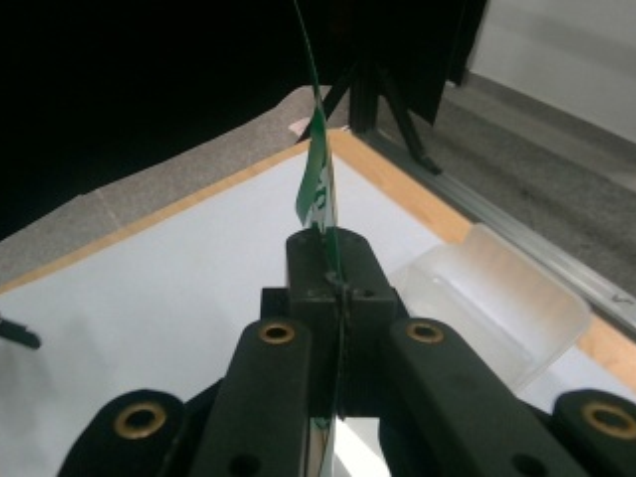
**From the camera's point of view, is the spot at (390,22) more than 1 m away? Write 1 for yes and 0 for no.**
1

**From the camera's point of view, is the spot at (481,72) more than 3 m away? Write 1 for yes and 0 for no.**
0

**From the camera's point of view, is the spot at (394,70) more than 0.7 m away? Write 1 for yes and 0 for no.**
1

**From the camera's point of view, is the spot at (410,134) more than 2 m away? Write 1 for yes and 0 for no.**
0

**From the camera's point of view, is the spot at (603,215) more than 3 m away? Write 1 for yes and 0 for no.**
0

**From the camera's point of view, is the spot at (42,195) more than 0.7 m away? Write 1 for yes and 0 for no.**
1

